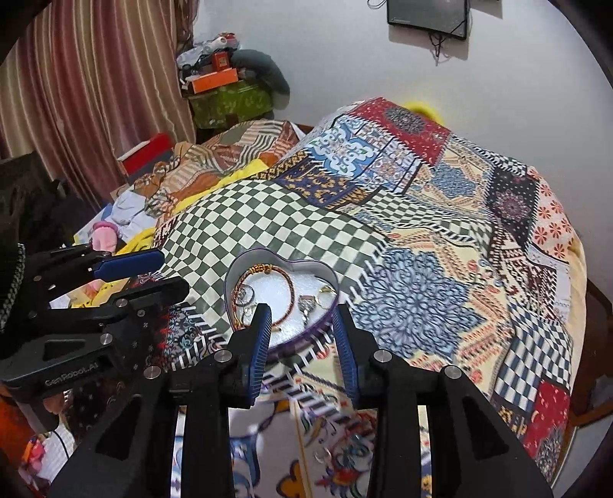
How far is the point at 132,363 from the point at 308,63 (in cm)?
161.6

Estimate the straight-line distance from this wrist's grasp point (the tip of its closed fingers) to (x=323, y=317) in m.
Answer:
0.06

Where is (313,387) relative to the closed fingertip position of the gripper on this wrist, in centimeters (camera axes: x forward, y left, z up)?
(2.4, -1.0, -6.1)

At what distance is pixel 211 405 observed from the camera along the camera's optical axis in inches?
2.18

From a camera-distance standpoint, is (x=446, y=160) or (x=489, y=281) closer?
(x=489, y=281)

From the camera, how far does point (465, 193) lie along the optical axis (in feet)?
1.36

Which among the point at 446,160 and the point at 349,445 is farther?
the point at 446,160

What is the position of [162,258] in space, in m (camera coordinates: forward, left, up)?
(0.163, 0.106, -0.004)

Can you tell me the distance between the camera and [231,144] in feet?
2.98

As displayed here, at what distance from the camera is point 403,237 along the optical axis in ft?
0.84

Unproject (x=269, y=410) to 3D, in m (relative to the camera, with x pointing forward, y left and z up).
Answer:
(0.138, 0.021, -0.109)

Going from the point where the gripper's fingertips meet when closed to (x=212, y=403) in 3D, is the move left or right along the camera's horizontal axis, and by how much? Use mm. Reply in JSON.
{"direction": "left", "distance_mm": 26}

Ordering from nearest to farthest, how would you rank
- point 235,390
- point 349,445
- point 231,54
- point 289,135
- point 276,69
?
point 235,390
point 349,445
point 289,135
point 231,54
point 276,69

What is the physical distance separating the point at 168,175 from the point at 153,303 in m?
0.81

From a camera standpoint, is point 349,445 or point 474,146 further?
point 474,146

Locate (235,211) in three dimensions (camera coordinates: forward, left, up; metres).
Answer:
(0.276, 0.076, 0.051)

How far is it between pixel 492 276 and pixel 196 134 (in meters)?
1.91

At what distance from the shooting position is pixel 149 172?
85.6 centimetres

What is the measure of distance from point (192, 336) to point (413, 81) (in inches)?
54.01

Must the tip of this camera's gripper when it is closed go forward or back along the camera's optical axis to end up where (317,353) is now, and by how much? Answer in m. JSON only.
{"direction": "forward", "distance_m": 0.058}

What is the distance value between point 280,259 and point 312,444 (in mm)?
160

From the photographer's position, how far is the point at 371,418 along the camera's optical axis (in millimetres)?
126

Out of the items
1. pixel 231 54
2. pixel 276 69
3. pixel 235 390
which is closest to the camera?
pixel 235 390

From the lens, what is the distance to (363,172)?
40.9 centimetres

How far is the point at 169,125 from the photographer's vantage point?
135.5 centimetres

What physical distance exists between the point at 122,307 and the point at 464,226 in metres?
0.36

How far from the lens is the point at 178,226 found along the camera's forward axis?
0.29 m
